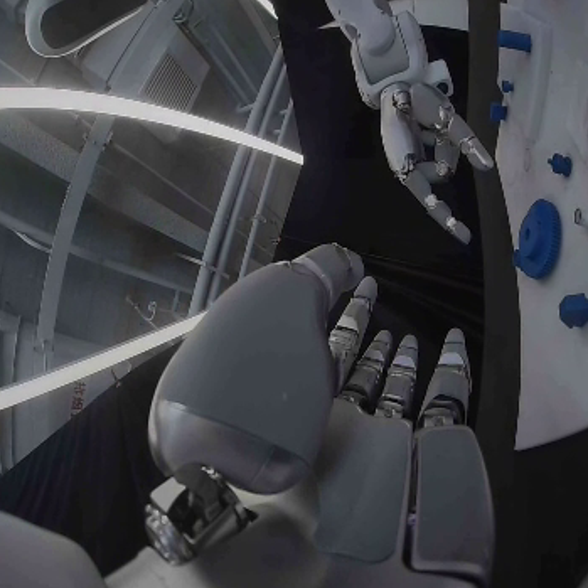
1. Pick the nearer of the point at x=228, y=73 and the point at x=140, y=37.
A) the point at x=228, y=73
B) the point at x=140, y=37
B
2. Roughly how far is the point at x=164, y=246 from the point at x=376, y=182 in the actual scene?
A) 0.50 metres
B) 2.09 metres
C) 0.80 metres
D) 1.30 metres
B
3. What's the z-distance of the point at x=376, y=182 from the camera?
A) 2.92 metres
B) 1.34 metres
B
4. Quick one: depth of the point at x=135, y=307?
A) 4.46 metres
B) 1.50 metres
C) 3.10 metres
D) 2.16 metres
D
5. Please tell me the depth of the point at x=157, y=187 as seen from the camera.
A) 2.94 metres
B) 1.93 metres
B
